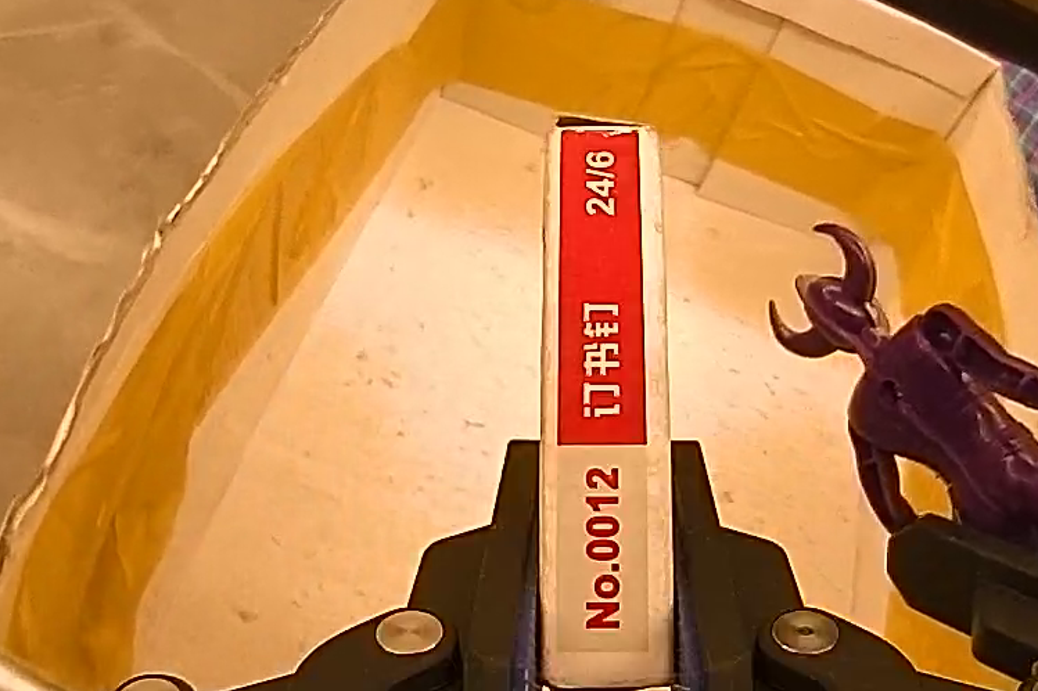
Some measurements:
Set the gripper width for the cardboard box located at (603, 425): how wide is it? About 1.4 centimeters
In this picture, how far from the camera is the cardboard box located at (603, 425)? About 9.4 centimeters
